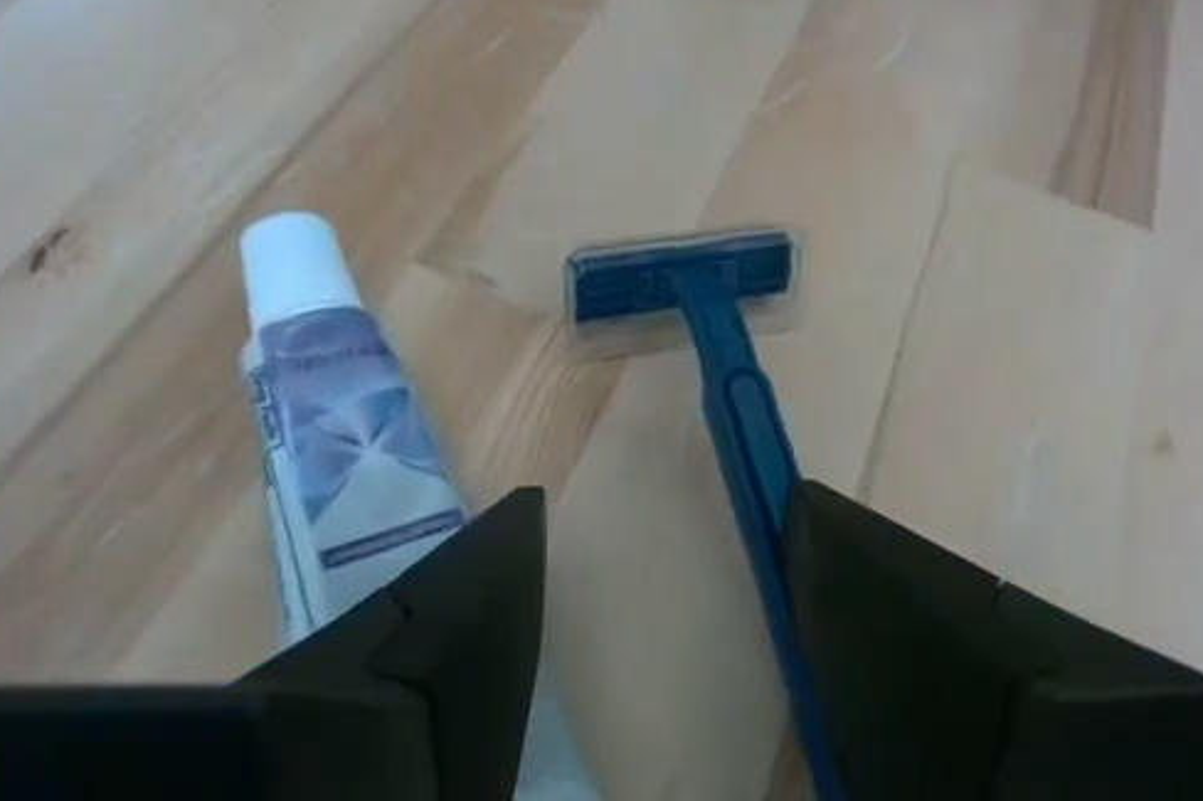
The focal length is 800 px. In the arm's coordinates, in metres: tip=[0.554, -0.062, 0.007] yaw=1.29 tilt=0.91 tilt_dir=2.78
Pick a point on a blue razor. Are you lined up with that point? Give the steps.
Blue razor: pixel (649, 279)
Spot straight below the gripper: (659, 539)
Error right in the picture ≈ -0.001 m
Error up in the picture ≈ 0.044 m
Picture right, in the arm's axes = (cos(yaw), sin(yaw)) = (cos(1.29), sin(1.29)) = (0.277, 0.961)
Picture up, in the arm's axes = (-sin(yaw), cos(yaw)) = (-0.961, 0.277)
Move = error right * picture right + error up * picture up = -0.001 * (0.277, 0.961) + 0.044 * (-0.961, 0.277) = (-0.043, 0.011) m
Target = tip + move = (0.554, -0.062) + (-0.043, 0.011) = (0.511, -0.051) m
Length of the move = sqrt((-0.043)^2 + 0.011^2) = 0.044 m
Lined up (within 0.02 m)? 0.044 >= 0.02, so no
